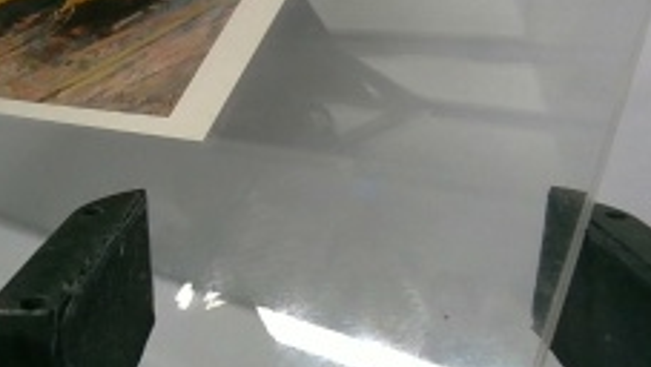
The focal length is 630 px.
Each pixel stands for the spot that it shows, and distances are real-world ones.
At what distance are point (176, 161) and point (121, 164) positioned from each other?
0.027m

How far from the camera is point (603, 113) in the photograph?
0.577ft

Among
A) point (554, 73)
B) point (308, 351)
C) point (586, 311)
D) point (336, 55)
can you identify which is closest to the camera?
point (586, 311)

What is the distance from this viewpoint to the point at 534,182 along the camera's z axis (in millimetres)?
168

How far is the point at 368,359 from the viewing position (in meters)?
0.149

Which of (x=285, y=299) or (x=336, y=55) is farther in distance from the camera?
(x=336, y=55)

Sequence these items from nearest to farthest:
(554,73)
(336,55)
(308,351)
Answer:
(308,351)
(554,73)
(336,55)

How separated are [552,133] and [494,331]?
0.213 ft

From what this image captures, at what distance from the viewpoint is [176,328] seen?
17.8 centimetres

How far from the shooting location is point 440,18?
217 millimetres

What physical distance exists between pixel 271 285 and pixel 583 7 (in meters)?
0.131

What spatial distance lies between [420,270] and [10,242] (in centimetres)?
15.6

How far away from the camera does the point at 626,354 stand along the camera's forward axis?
80 mm

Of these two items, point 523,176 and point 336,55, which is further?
point 336,55

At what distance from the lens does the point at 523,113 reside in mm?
183

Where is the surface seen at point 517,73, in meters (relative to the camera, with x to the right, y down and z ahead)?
(0.058, -0.033, 0.192)

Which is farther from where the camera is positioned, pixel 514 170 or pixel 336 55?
pixel 336 55

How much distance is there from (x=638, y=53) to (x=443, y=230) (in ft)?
0.262

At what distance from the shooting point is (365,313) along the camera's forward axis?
161mm

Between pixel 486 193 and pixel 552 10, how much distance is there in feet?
0.240

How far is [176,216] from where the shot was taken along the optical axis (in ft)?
0.665

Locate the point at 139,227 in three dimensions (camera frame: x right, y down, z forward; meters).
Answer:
(-0.028, 0.007, 0.091)

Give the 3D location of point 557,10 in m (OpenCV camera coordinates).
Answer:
(0.074, -0.055, 0.203)
